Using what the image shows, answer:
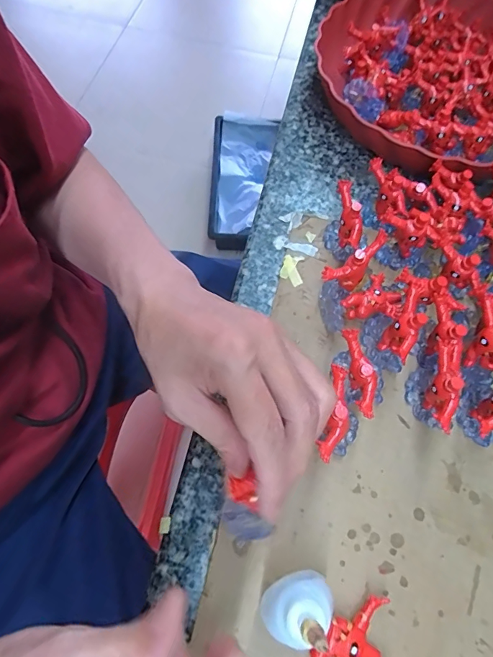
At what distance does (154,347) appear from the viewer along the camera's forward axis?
21.4cm

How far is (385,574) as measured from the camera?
0.802 feet

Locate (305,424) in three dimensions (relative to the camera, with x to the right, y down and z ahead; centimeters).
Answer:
(2.7, 4.2, 19.4)

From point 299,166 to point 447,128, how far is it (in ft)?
0.40

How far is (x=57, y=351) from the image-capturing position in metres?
0.37

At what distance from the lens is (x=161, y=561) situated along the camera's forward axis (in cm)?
25.0

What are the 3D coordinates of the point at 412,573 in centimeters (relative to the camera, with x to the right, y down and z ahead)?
(9.3, 13.4, 24.5)

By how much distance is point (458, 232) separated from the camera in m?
0.29

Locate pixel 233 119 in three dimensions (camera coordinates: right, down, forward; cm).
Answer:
(-3.8, -63.8, 119.6)

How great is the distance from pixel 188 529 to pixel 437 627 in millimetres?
143

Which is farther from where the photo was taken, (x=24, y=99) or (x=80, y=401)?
(x=80, y=401)

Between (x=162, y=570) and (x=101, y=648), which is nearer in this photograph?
(x=101, y=648)

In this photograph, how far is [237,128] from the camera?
3.951 ft

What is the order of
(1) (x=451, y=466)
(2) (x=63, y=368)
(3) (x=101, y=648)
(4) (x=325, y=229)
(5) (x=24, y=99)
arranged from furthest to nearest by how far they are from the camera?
(2) (x=63, y=368) → (4) (x=325, y=229) → (1) (x=451, y=466) → (5) (x=24, y=99) → (3) (x=101, y=648)

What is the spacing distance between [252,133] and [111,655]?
126.1cm

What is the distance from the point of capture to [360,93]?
0.32m

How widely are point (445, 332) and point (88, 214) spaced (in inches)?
9.83

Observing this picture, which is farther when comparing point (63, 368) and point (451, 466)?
point (63, 368)

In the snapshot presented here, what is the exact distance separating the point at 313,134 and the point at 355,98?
0.172 ft

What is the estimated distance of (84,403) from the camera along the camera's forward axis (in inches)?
14.85

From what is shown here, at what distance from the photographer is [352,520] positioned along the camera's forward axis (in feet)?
0.83

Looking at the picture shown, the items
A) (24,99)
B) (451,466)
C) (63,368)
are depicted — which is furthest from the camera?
(63,368)

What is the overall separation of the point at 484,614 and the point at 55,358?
0.34m
